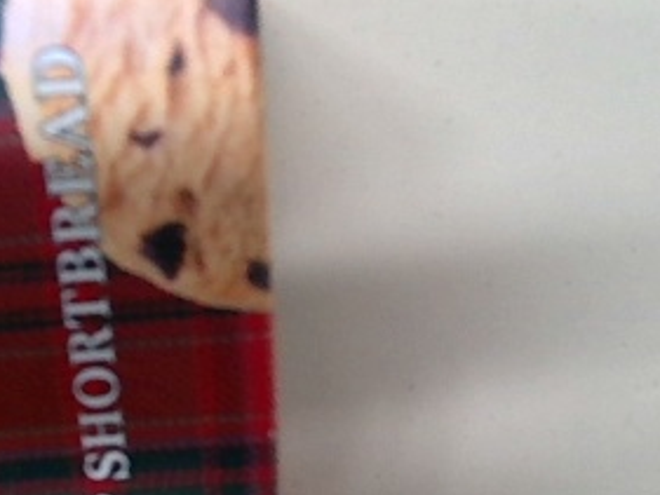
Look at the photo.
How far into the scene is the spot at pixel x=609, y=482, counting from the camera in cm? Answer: roughly 19.3 centimetres
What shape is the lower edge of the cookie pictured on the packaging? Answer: It's curved, like part of a round cookie.
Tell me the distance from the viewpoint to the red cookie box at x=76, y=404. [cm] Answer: roughly 7.7 centimetres
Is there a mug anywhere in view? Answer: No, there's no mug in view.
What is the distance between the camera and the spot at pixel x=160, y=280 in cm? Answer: roughly 7.7 centimetres
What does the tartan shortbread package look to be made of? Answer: Printed cardboard, by the look of it
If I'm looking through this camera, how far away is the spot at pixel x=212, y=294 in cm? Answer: roughly 7.8 centimetres
